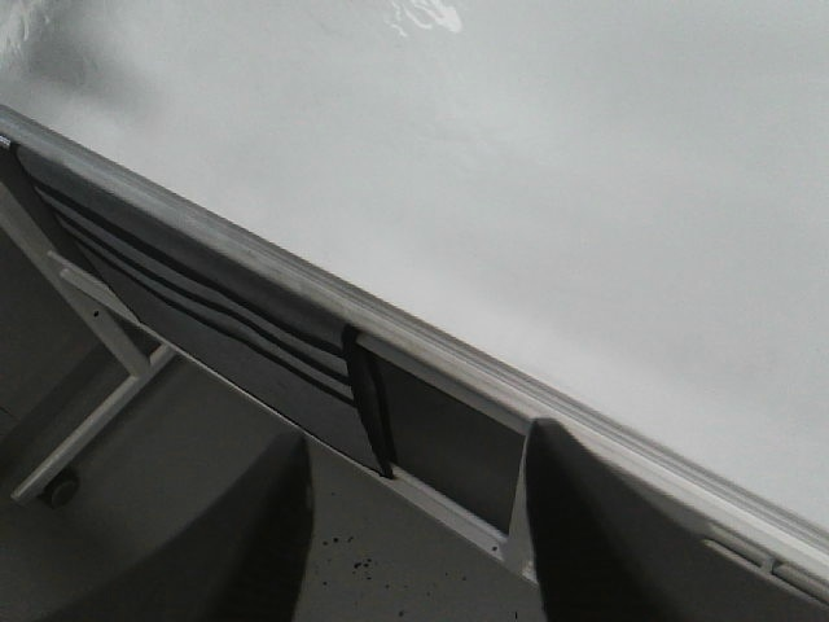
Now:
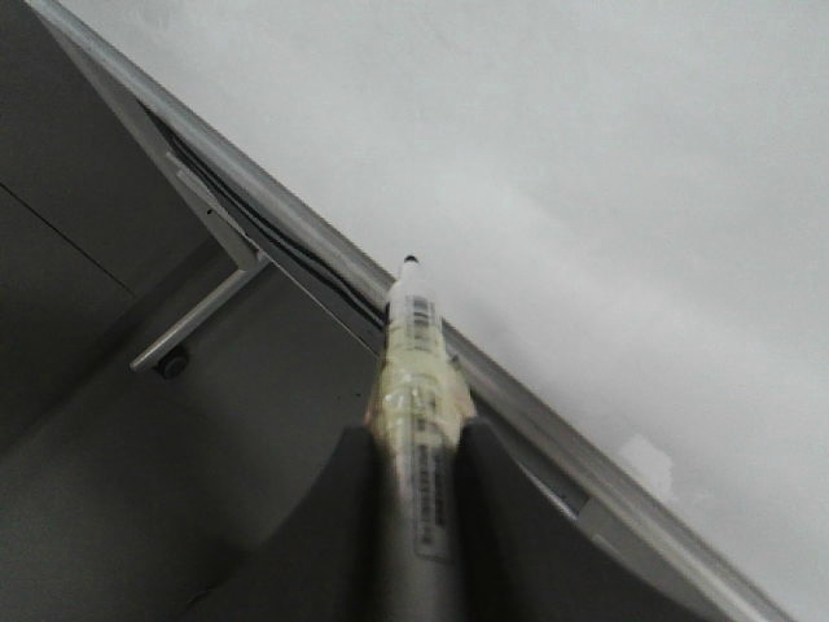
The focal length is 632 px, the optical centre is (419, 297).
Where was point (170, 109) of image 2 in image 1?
[65, 150]
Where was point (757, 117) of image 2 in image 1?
[580, 37]
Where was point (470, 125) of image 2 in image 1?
[358, 98]
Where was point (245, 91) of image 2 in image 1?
[143, 116]
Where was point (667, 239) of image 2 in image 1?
[533, 155]
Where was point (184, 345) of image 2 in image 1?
[73, 467]
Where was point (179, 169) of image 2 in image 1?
[63, 267]
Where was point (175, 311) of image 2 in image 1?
[61, 431]
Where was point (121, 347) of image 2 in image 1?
[0, 479]
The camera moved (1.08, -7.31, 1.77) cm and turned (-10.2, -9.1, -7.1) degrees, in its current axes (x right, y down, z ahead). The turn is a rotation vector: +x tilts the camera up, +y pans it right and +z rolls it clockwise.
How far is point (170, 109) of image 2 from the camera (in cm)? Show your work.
Match in image 1: (65, 150)
Lens distortion: small
Without the rotation = (65, 150) rotated by (10.2, 9.1, 7.1) degrees = (196, 3)
Disparity in y = 3 - 109 = -106 px
Pixels from centre = 3 - 297 = -294 px
Depth = (focal length * move down - pixels from centre * move ahead) / disparity = (632 * (-7.31) - (-294) * 1.77) / (-106) = (-4619.92 - (-520.38)) / (-106) = -4099.54 / (-106) = 38.7 cm
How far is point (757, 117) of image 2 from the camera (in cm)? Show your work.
Match in image 1: (580, 37)
Lens distortion: small
Without the rotation = (580, 37) rotated by (10.2, 9.1, 7.1) degrees = (759, -96)
Disparity in y = -96 - 117 = -213 px
Pixels from centre = -96 - 297 = -393 px
Depth = (focal length * move down - pixels from centre * move ahead) / disparity = (632 * (-7.31) - (-393) * 1.77) / (-213) = (-4619.92 - (-695.61)) / (-213) = -3924.31 / (-213) = 18.4 cm
